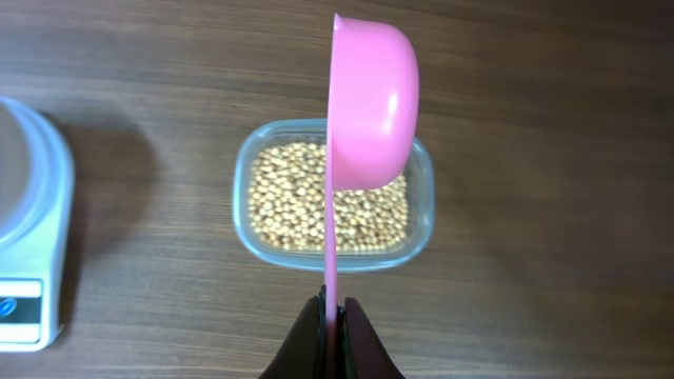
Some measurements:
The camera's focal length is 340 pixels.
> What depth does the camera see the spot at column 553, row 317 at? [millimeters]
348 millimeters.
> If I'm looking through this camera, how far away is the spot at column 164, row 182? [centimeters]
33.2 centimeters.
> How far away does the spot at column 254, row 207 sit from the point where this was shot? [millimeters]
275 millimeters.
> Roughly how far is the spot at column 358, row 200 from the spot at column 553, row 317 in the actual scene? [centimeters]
24.2 centimeters.
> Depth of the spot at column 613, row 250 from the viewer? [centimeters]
36.5 centimeters.
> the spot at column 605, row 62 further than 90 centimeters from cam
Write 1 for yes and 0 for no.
0
